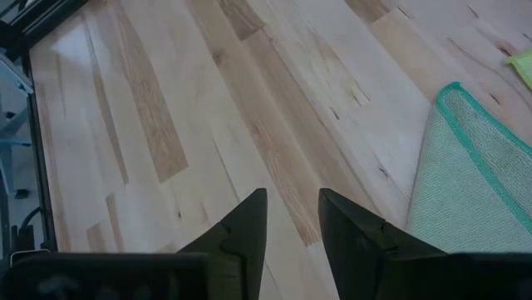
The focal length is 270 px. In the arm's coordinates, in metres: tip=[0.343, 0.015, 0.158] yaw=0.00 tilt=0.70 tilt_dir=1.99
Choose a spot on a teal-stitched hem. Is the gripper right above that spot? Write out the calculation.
Teal-stitched hem: pixel (519, 212)
Going straight down, the gripper lands at: (335, 216)
Gap right in the image ≈ 0.147 m
Gap up in the image ≈ 0.002 m
Image right, in the arm's axes = (cos(yaw), sin(yaw)) = (cos(0.00), sin(0.00)) = (1.000, 0.000)
Image up, in the arm's axes = (-sin(yaw), cos(yaw)) = (0.000, 1.000)
Move = gap right × image right + gap up × image up = 0.147 × (1.000, 0.000) + 0.002 × (0.000, 1.000) = (0.147, 0.002) m
Goal = tip + move = (0.343, 0.015) + (0.147, 0.002) = (0.490, 0.017) m
Length of the move = √(0.147² + 0.002²) = 0.147 m
Lined up (within 0.02 m)? 0.147 ≥ 0.02, so no
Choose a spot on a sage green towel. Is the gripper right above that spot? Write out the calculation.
Sage green towel: pixel (470, 215)
Going straight down, the gripper lands at: (335, 216)
Gap right in the image ≈ 0.113 m
Gap up in the image ≈ 0.000 m
Image right, in the arm's axes = (cos(yaw), sin(yaw)) = (cos(0.00), sin(0.00)) = (1.000, 0.000)
Image up, in the arm's axes = (-sin(yaw), cos(yaw)) = (0.000, 1.000)
Move = gap right × image right + gap up × image up = 0.113 × (1.000, 0.000) + 0.000 × (0.000, 1.000) = (0.113, 0.000) m
Goal = tip + move = (0.343, 0.015) + (0.113, 0.000) = (0.456, 0.015) m
Length of the move = √(0.113² + 0.000²) = 0.113 m
Lined up (within 0.02 m)? 0.113 ≥ 0.02, so no
